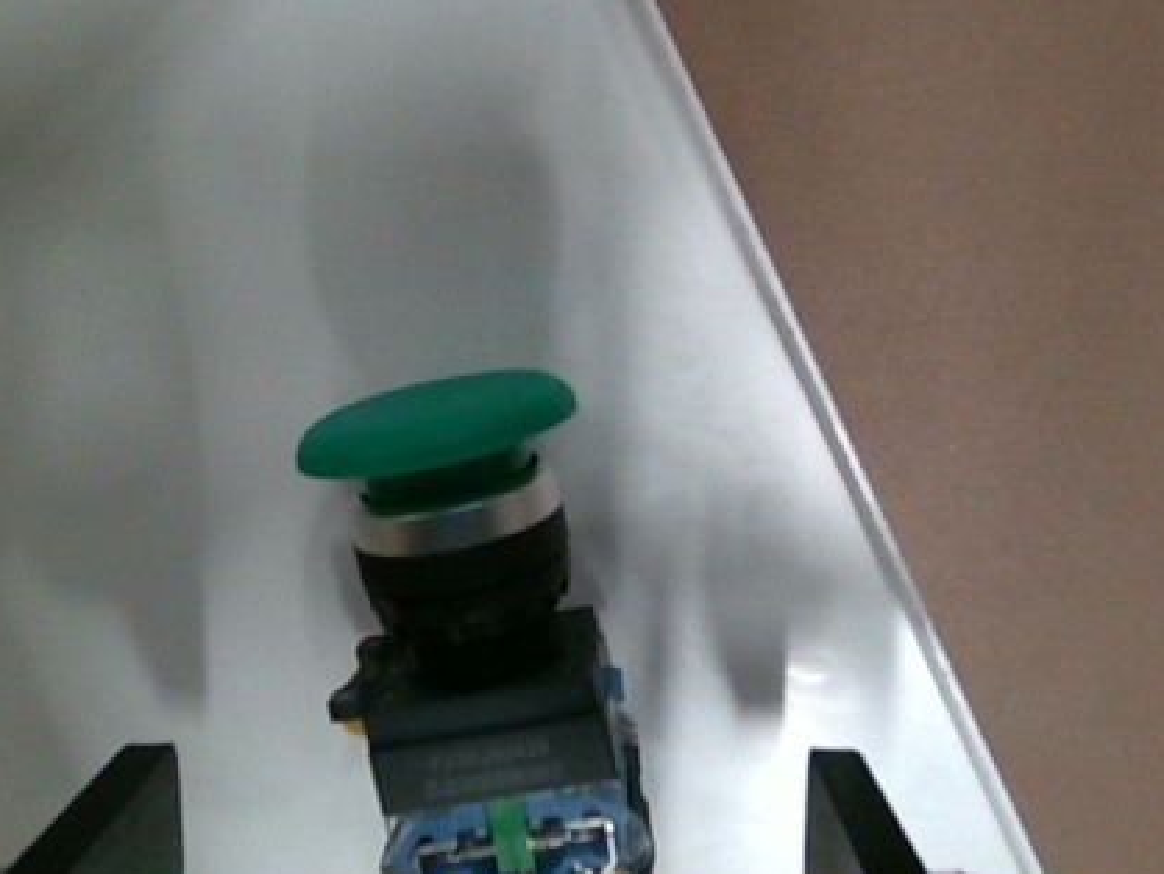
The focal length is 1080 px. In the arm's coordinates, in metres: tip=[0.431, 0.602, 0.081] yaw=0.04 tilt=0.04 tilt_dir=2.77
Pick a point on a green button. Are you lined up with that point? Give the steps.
Green button: at (474, 633)
Going straight down, the gripper lands at: (506, 774)
Gap right in the image ≈ -0.002 m
Gap up in the image ≈ 0.028 m
Image right, in the arm's axes = (cos(yaw), sin(yaw)) = (cos(0.04), sin(0.04)) = (0.999, 0.040)
Image up, in the arm's axes = (-sin(yaw), cos(yaw)) = (-0.040, 0.999)
Move = gap right × image right + gap up × image up = -0.002 × (0.999, 0.040) + 0.028 × (-0.040, 0.999) = (-0.003, 0.028) m
Goal = tip + move = (0.431, 0.602) + (-0.003, 0.028) = (0.428, 0.630) m
Length of the move = √((-0.003)² + 0.028²) = 0.028 m
Lined up (within 0.02 m)? 0.028 ≥ 0.02, so no
